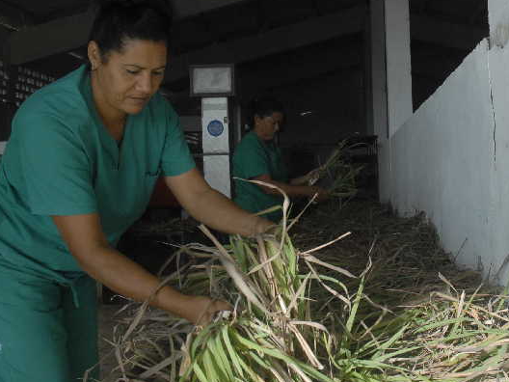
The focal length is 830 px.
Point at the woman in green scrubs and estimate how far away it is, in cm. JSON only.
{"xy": [266, 165], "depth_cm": 401.2}
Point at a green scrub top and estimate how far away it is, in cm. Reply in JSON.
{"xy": [69, 176], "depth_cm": 194.7}
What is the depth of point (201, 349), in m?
1.68
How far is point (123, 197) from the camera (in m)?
2.25
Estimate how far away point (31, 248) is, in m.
2.10
